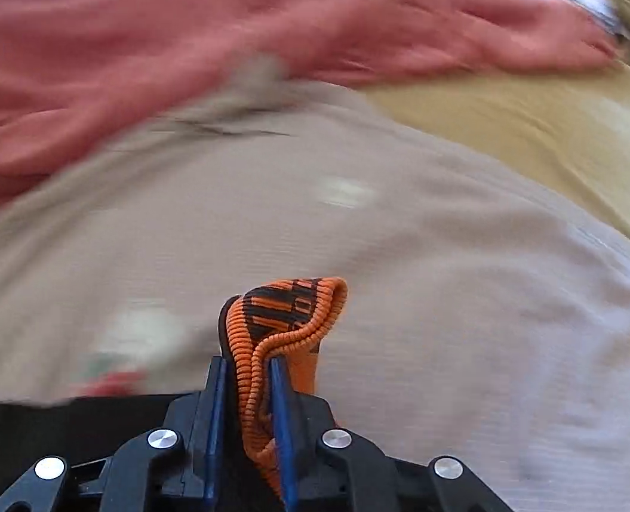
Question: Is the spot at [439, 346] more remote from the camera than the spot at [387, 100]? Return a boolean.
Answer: false

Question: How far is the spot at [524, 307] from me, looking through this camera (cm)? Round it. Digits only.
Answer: 21

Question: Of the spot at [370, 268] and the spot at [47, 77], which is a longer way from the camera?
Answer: spot at [47, 77]

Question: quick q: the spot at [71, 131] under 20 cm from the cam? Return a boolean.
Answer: false

